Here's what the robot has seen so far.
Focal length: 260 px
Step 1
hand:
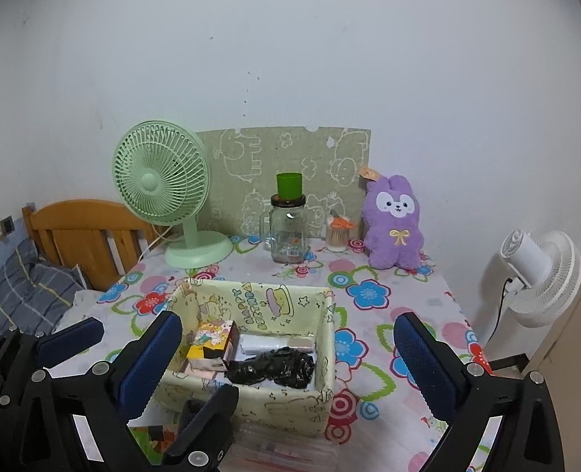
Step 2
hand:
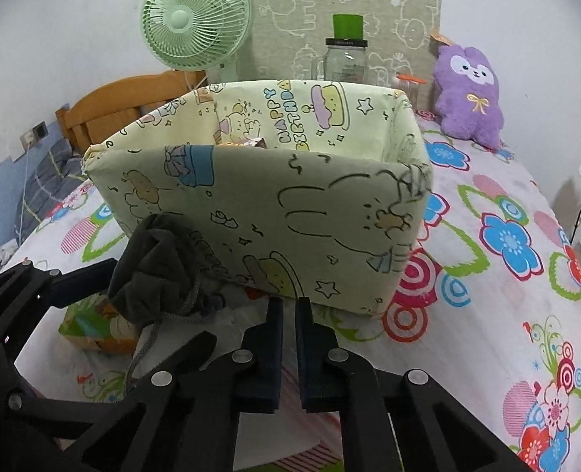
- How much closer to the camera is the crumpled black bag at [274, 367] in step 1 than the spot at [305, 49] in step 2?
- 19.5 cm
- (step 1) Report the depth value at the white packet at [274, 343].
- 31.6 cm
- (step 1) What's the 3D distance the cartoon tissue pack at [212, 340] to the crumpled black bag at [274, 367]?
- 8.9 cm
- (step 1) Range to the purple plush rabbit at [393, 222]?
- 50.9 cm
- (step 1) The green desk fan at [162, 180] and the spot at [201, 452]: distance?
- 43.8 cm
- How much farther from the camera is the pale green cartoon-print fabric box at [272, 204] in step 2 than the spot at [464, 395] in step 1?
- 4.8 cm
